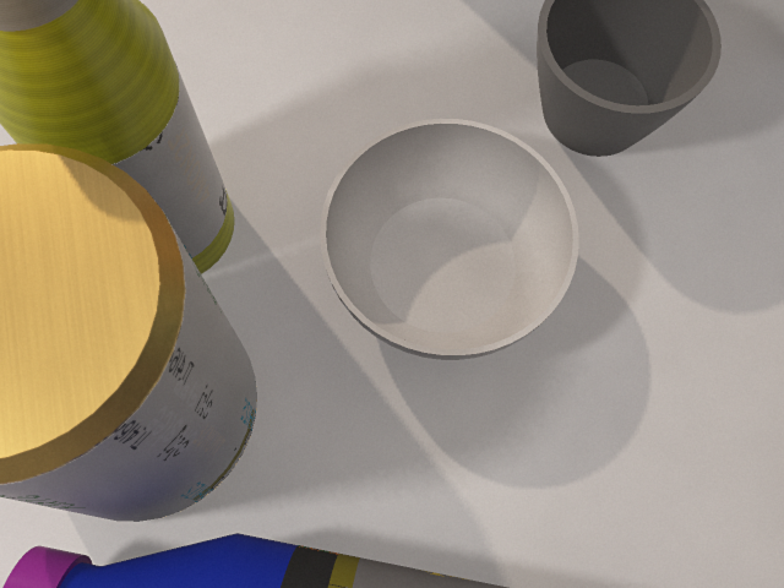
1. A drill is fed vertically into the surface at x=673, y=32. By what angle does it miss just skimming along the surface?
approximately 12°
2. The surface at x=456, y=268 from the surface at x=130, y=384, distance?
approximately 0.146 metres
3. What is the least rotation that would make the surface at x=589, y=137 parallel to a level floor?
approximately 76°
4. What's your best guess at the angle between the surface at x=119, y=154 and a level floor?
approximately 90°
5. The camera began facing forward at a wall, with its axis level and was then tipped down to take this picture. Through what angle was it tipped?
approximately 70°
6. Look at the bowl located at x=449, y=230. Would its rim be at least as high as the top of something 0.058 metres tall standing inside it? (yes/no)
no
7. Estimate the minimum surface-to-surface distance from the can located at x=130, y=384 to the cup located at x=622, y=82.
approximately 0.129 metres
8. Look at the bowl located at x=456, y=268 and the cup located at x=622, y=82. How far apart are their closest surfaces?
approximately 0.018 metres
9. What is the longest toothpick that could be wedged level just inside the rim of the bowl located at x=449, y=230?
approximately 0.079 metres
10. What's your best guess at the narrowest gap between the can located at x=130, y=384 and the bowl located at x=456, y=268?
approximately 0.033 metres
